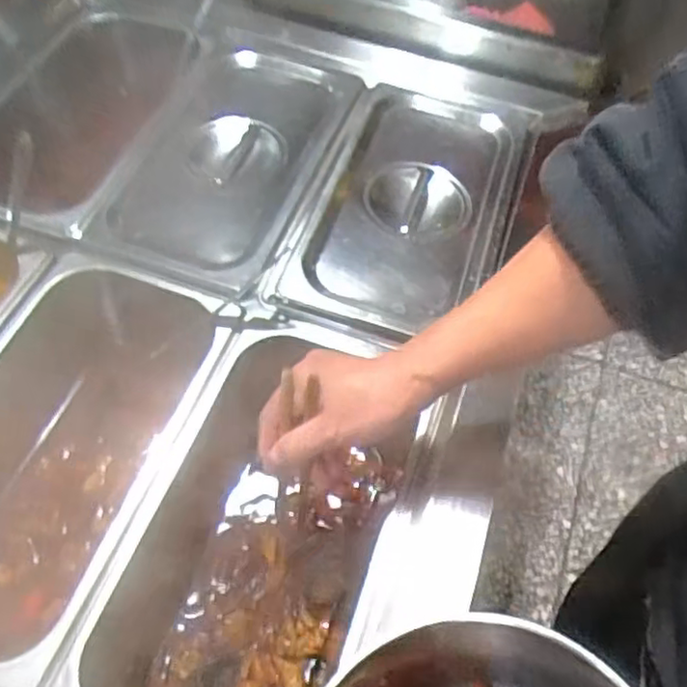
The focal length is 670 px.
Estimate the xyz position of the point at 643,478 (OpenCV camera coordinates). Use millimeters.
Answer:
(603, 271, 1353)

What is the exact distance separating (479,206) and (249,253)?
234 millimetres

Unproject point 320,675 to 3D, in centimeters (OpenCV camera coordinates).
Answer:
(-1.8, 25.8, 52.2)

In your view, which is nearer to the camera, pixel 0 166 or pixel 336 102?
pixel 336 102

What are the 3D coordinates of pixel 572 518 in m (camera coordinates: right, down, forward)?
(0.449, 0.343, 1.318)

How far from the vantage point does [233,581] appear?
0.566m

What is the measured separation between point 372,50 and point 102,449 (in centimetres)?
54.7

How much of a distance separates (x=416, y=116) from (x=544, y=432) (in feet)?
2.749

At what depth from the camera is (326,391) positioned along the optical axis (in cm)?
43.2

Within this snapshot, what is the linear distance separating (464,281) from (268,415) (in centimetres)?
24.2

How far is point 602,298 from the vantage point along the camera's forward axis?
37.0 centimetres

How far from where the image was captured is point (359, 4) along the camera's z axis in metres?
0.791

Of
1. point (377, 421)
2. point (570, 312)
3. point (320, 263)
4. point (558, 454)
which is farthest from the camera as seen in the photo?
point (558, 454)

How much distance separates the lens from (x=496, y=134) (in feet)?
2.363

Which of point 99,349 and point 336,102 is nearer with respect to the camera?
point 99,349

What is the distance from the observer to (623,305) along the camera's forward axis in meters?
0.364

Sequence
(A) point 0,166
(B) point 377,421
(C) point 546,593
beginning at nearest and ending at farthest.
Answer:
(B) point 377,421 → (A) point 0,166 → (C) point 546,593

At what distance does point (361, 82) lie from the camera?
77.3 centimetres

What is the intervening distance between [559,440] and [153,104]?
39.32 inches

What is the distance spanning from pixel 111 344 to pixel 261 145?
254 mm

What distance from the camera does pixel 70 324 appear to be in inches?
23.42

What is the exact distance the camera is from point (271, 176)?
636 mm

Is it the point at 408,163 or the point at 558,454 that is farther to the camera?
the point at 558,454
